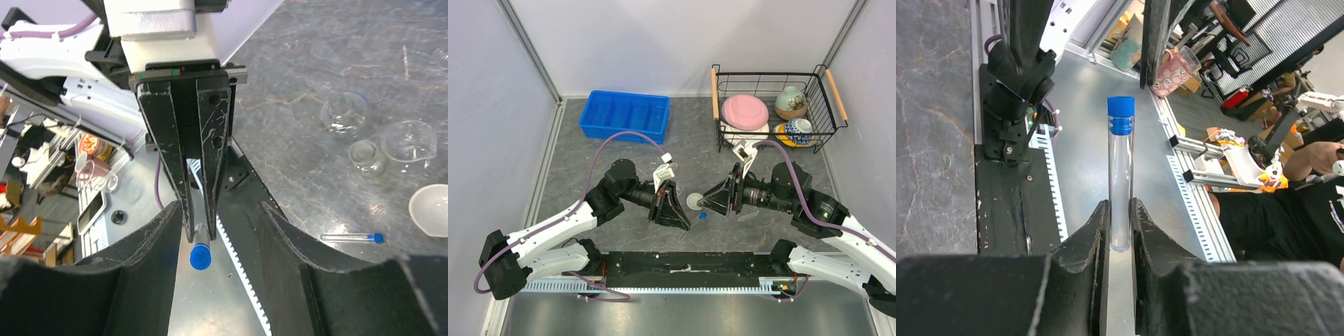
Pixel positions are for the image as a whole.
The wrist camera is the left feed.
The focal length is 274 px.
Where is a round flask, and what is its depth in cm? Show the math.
Position in the image: (344, 112)
Endpoints: (320, 113), (369, 113)
Size in pixels = 369 - 320 = 49 px
Physical size ≈ 8.1 cm
Depth = focal length * physical size / size in pixels = 274 * 8.1 / 49 = 45.3 cm
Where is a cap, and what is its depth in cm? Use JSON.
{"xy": [200, 257], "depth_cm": 16.3}
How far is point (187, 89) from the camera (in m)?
0.18
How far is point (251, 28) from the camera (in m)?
0.72
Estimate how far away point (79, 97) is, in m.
0.45
